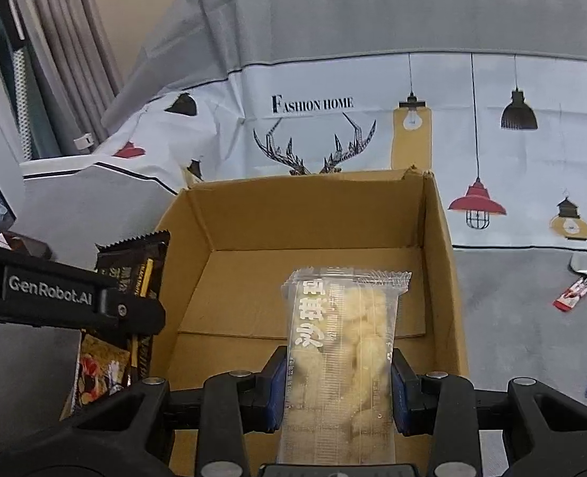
[request] how far away is point (342, 372) from the camera in this shot
[reply] ~12.2 centimeters.
[request] Does point (171, 20) appear deeper in the image than point (552, 151)?
[reply] Yep.
[request] Give me the direct distance from point (552, 151) to point (70, 343).
[reply] ~64.4 centimeters.
